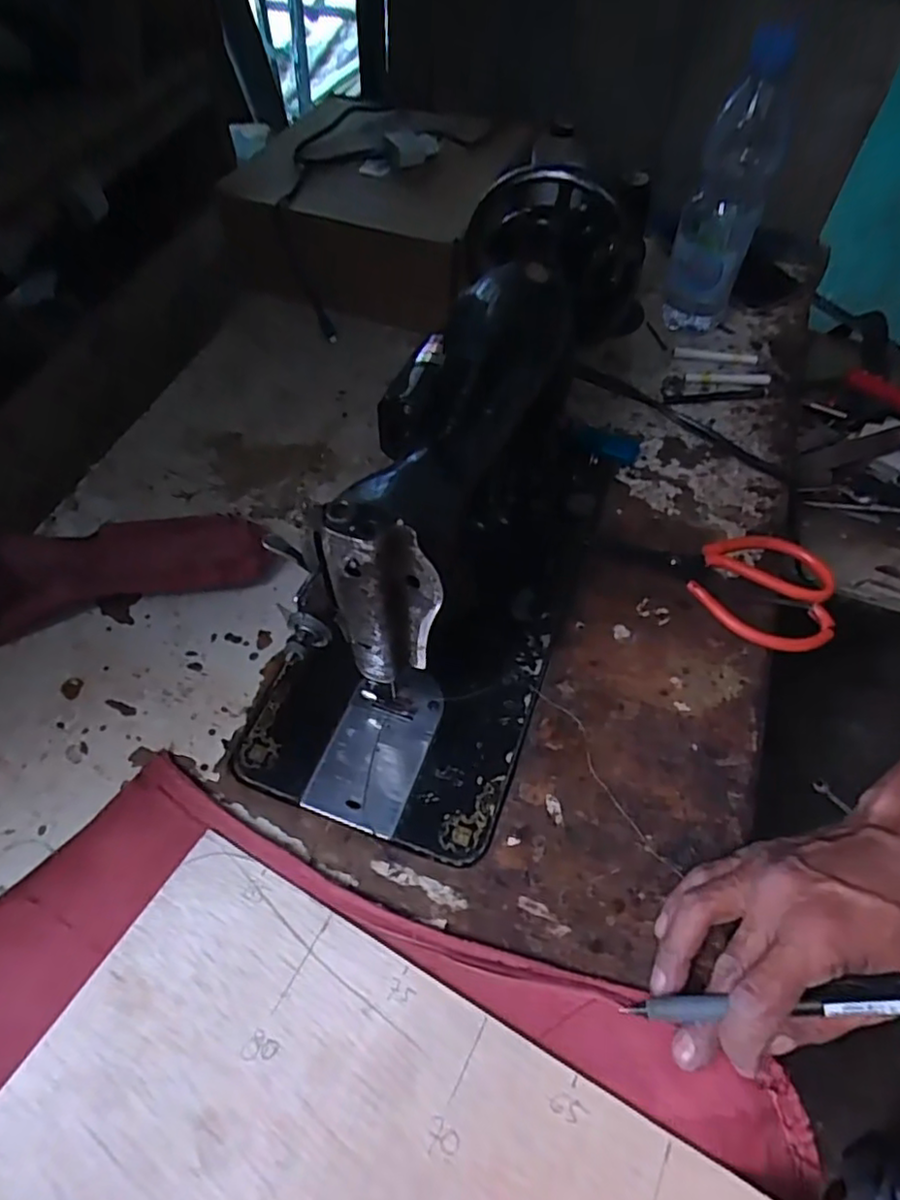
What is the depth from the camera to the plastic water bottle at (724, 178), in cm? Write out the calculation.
Opposite edges: (789, 25), (678, 329)
True size across the view ≈ 30.3 cm
Apparent size = √((789 - 678)² + (329 - 25)²) = 324 px
Focal length ≈ 640 px
Distance from the camera = focal length · true size / apparent size = 640 · 30.3 / 324 = 59.9 cm
